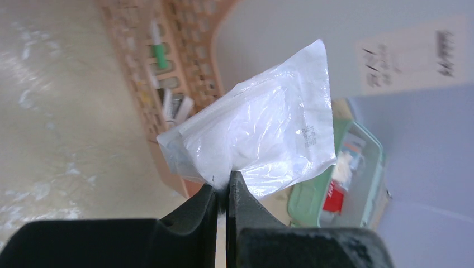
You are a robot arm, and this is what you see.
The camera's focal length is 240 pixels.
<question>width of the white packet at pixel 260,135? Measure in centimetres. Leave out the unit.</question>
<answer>9</answer>
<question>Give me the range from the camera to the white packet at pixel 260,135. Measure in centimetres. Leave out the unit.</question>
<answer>14</answer>
